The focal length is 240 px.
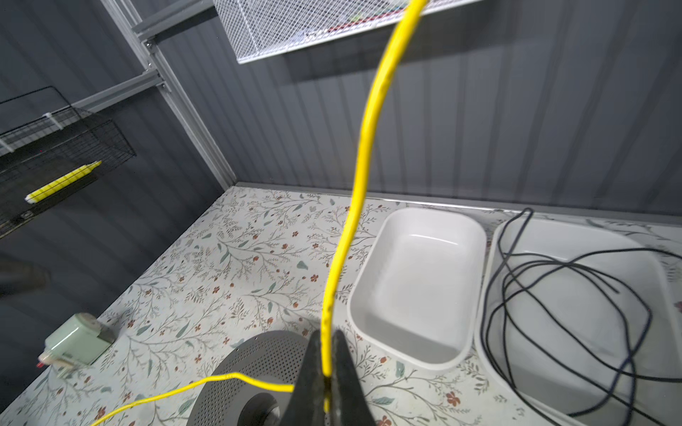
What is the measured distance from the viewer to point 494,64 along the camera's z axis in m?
0.37

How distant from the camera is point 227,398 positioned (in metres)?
0.31

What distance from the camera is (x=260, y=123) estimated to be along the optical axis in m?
0.68

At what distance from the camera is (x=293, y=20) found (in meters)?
0.33

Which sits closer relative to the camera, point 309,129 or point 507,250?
point 507,250

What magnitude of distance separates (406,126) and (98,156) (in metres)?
0.74

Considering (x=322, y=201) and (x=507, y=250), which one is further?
(x=322, y=201)

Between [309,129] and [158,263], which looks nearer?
[309,129]

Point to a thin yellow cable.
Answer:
(362,166)

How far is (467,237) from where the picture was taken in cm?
41.1

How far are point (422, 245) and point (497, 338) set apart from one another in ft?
0.58

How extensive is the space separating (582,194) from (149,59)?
104.7 cm

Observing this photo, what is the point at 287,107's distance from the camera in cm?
60.0

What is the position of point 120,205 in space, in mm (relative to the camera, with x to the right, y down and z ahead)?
(-569, -6, 654)

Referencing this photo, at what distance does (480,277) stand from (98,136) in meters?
0.86

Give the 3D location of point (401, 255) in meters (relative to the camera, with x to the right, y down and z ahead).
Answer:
(0.140, 0.087, 0.460)

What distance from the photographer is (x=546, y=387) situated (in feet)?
0.92

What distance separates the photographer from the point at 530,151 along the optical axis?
42.3cm
